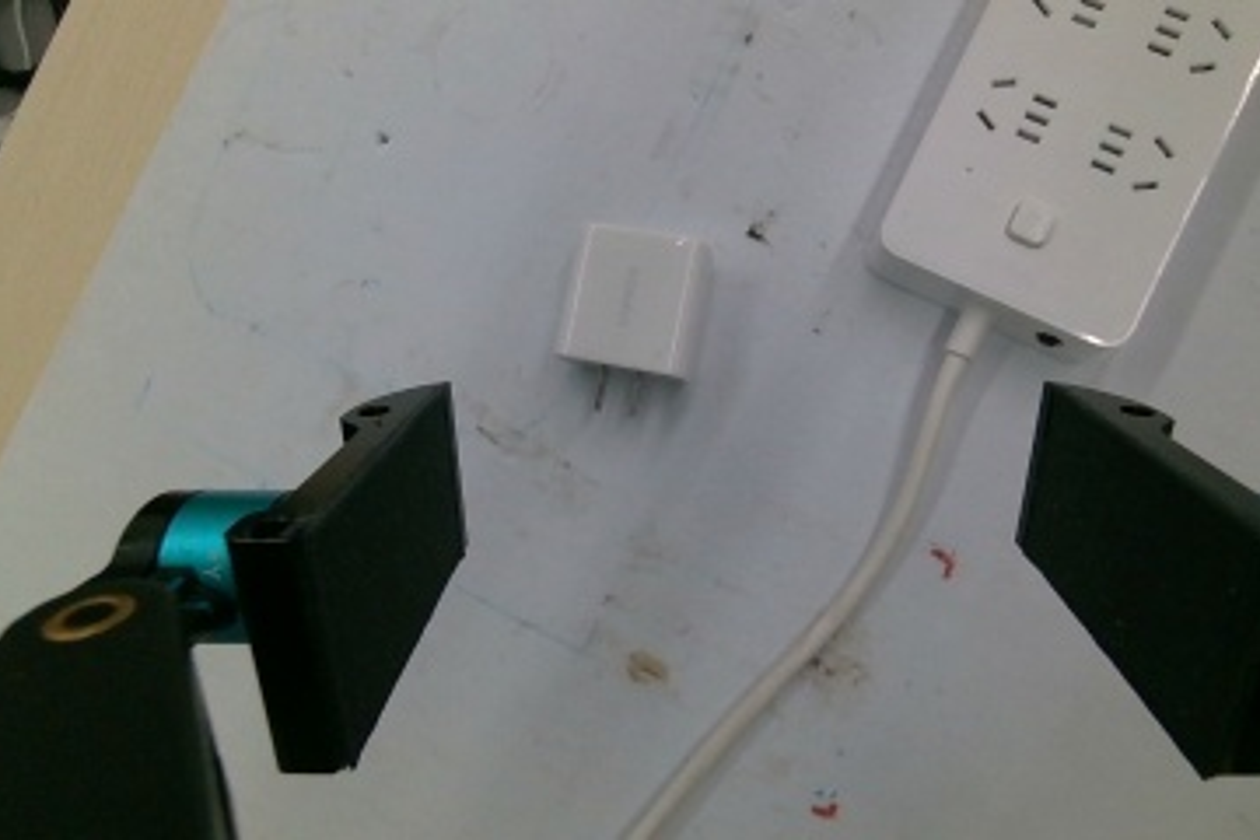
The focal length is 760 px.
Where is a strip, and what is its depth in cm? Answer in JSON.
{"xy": [1090, 141], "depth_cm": 24.1}
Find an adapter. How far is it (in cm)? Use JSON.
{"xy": [635, 302], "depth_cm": 26.4}
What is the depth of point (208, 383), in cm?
30.2
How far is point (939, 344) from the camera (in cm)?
26.9
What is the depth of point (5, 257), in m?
0.319
